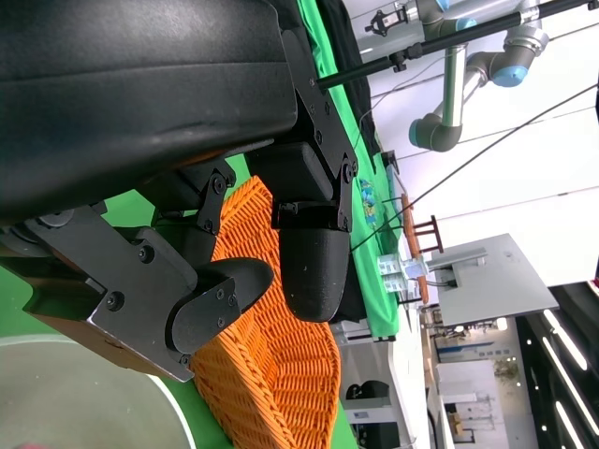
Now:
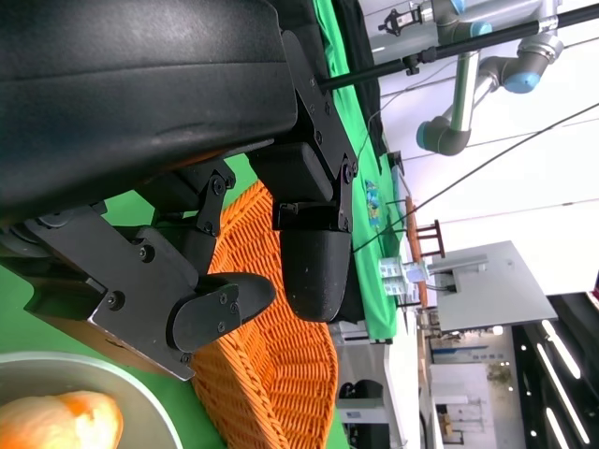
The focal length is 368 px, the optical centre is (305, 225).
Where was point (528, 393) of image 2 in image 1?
[536, 387]
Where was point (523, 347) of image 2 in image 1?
[529, 341]
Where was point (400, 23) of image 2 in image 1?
[386, 24]
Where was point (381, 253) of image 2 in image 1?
[379, 251]
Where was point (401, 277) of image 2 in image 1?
[400, 273]
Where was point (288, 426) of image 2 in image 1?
[293, 422]
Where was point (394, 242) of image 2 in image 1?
[392, 240]
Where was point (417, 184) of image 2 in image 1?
[413, 182]
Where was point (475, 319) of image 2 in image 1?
[478, 312]
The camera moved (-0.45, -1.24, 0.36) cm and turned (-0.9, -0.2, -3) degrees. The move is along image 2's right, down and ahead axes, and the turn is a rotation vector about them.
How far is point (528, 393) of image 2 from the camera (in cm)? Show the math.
Same point in image 1: (536, 387)
Lens distortion: small
With the camera's turn undone = (536, 387) rotated by (0.9, 0.2, 3) degrees = (528, 392)
Shift in y = 392 - 393 = -1 px, too small to triangulate
Depth ≈ 454.5 cm
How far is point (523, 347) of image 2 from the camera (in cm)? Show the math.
Same point in image 1: (529, 341)
Lens distortion: small
With the camera's turn undone = (529, 341) rotated by (0.9, 0.2, 3) degrees = (523, 346)
Shift in y = 346 - 347 = -1 px, too small to triangulate
Depth ≈ 451.4 cm
